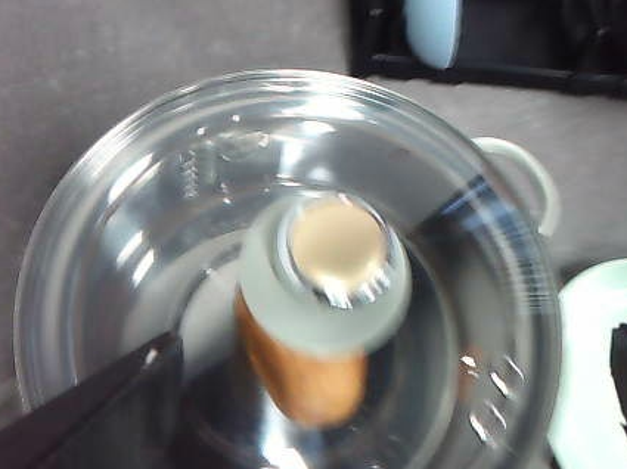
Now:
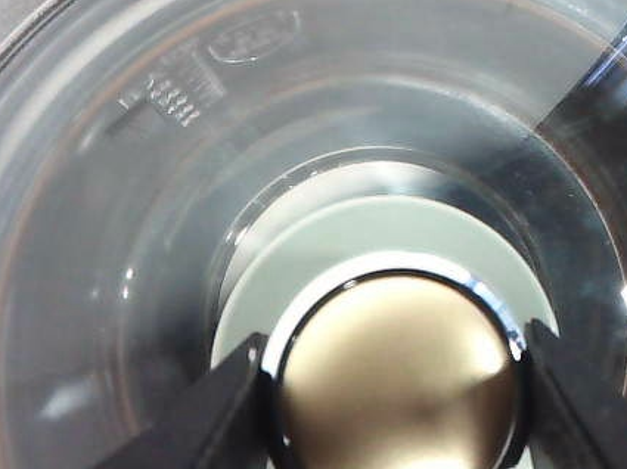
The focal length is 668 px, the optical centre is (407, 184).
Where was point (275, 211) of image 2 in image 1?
[227, 266]
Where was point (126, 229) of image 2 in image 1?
[147, 245]
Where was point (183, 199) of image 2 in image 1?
[178, 240]
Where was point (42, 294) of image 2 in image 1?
[106, 261]
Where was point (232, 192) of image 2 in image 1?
[205, 245]
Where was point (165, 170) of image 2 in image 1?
[176, 215]
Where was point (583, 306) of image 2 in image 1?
[424, 342]
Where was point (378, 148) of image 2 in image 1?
hidden
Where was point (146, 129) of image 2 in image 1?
[178, 182]
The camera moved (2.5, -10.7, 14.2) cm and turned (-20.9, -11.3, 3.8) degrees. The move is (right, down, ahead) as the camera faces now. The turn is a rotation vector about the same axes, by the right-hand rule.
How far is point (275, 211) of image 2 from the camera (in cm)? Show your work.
Same point in image 1: (227, 266)
Lens distortion: small
Without the rotation = (227, 266) rotated by (20.9, 11.3, -3.8) degrees = (360, 27)
Shift in y = 27 - 211 = -184 px
Pixels from centre = 27 - 184 = -157 px
Depth = (focal length * move down - pixels from centre * move ahead) / shift = (668 * (-10.7) - (-157) * 14.2) / (-184) = (-7147.6 - (-2229.4)) / (-184) = -4918.2 / (-184) = 26.7 cm
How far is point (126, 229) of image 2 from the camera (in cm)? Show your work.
Same point in image 1: (147, 245)
Lens distortion: small
Without the rotation = (147, 245) rotated by (20.9, 11.3, -3.8) degrees = (282, 12)
Shift in y = 12 - 229 = -217 px
Pixels from centre = 12 - 184 = -172 px
Depth = (focal length * move down - pixels from centre * move ahead) / shift = (668 * (-10.7) - (-172) * 14.2) / (-217) = (-7147.6 - (-2442.4)) / (-217) = -4705.2 / (-217) = 21.7 cm
